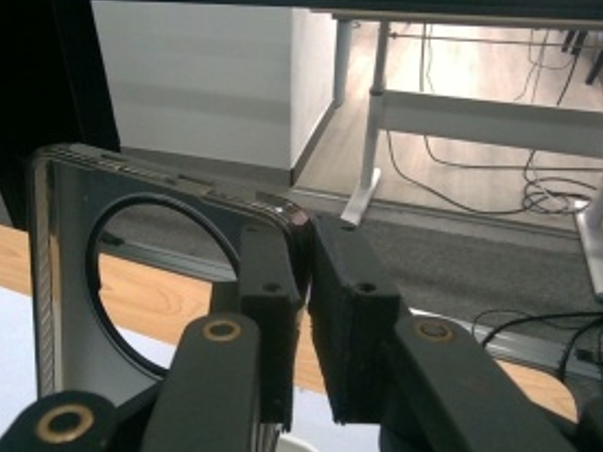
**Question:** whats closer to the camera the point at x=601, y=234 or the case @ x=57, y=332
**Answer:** It looks like the case @ x=57, y=332 is nearer.

